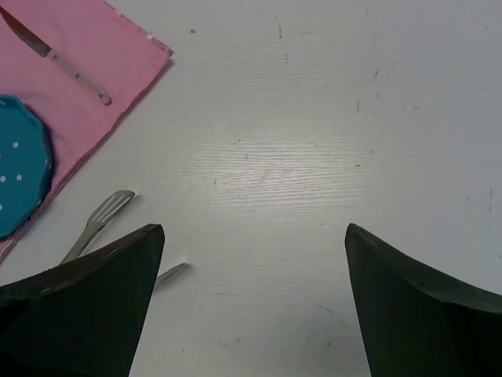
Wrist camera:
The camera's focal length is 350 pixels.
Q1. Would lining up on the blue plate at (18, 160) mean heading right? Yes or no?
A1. No

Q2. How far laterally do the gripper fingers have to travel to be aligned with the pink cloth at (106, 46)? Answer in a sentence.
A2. Compared with the fingertips, the pink cloth sits off to the side by 20.6 centimetres left.

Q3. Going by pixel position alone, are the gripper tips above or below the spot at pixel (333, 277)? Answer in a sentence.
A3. The gripper tips appear above the spot at pixel (333, 277) in the photo.

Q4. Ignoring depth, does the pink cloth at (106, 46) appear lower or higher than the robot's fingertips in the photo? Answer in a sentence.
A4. The pink cloth at (106, 46) is higher in the photo.

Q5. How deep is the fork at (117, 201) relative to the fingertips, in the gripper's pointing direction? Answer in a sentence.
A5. Depth-wise, along the approach, the fork lies in front of the fingers by 17.7 centimetres.

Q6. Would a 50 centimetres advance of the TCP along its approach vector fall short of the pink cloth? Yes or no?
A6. No

